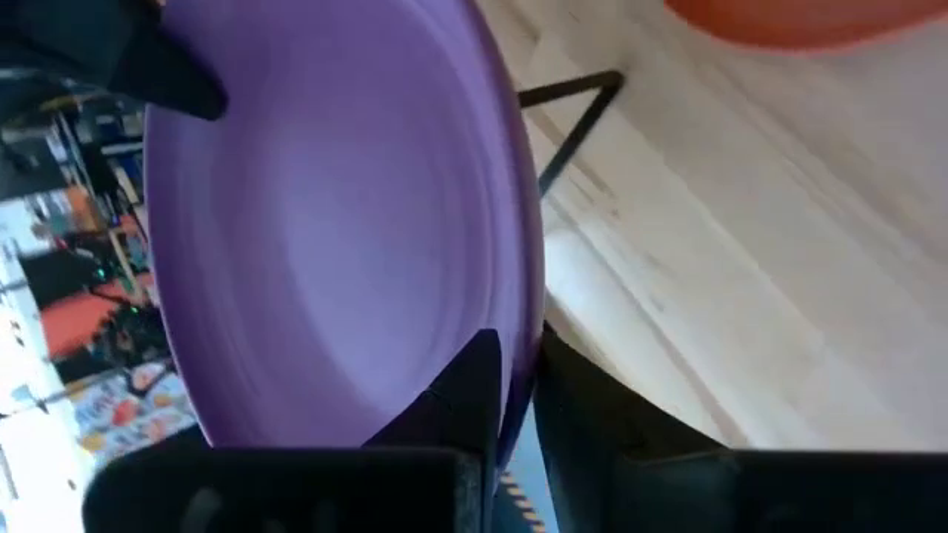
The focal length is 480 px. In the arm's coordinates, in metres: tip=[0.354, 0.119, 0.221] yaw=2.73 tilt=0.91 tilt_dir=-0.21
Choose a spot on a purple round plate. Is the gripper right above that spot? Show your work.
Purple round plate: at (344, 202)
Where the gripper would land: (865, 167)
Offset right in the picture ~ -0.088 m
Offset up in the picture ~ 0.011 m (as if seen from straight overhead; perspective puts the point's pixel below the landing spot)
Picture right, in the arm's axes = (cos(yaw), sin(yaw)) = (cos(2.73), sin(2.73)) = (-0.916, 0.400)
Picture up, in the arm's axes = (-sin(yaw), cos(yaw)) = (-0.400, -0.916)
Move = offset right * picture right + offset up * picture up = -0.088 * (-0.916, 0.400) + 0.011 * (-0.400, -0.916) = (0.076, -0.045) m
Goal = tip + move = (0.354, 0.119) + (0.076, -0.045) = (0.430, 0.074) m
Length of the move = sqrt(0.076**2 + (-0.045)**2) = 0.088 m
Lined up (within 0.02 m)? 0.088 >= 0.02, so no
